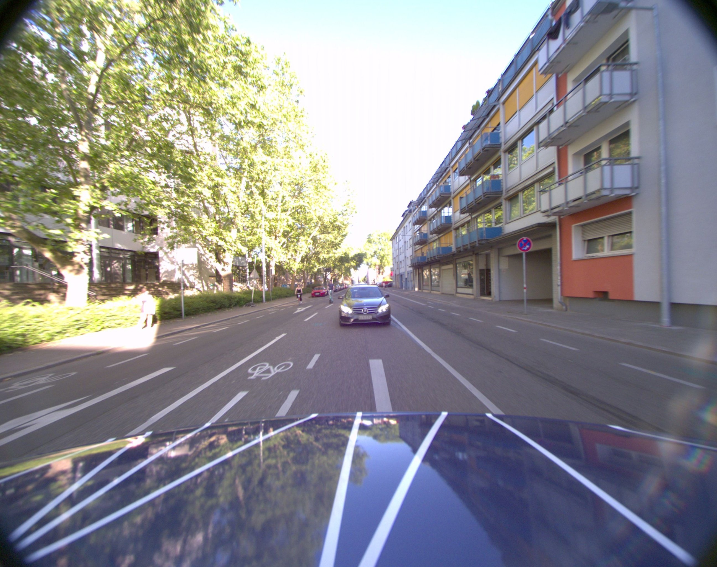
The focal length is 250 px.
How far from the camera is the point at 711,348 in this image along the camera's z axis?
5.30 meters

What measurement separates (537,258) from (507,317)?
7.80 m

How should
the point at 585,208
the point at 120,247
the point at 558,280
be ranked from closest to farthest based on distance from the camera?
the point at 585,208
the point at 558,280
the point at 120,247

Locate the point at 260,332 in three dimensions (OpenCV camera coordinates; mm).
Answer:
(-3643, 1697, 9283)

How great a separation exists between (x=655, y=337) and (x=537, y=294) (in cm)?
1036

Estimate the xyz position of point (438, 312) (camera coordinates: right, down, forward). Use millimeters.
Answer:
(4166, 1406, 13299)

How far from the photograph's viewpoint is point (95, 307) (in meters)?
9.68

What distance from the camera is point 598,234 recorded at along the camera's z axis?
29.7 ft

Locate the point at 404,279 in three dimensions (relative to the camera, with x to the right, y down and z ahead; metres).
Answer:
(8.79, -1.35, 49.65)

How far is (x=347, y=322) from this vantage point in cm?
848

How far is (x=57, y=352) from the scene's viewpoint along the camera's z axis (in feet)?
23.0

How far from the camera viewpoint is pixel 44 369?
5.70 m

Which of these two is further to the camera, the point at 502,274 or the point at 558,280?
the point at 502,274

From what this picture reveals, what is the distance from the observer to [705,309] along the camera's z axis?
6.06 m

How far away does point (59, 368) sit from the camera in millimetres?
5812

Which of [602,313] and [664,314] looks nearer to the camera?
[664,314]

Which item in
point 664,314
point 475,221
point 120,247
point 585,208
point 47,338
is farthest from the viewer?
point 120,247

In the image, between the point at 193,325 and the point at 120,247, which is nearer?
the point at 193,325

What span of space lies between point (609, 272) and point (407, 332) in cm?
703

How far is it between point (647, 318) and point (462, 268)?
49.6 feet

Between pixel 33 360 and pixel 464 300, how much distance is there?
2012 centimetres

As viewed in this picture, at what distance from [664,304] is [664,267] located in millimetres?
988

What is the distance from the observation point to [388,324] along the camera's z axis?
9371 mm
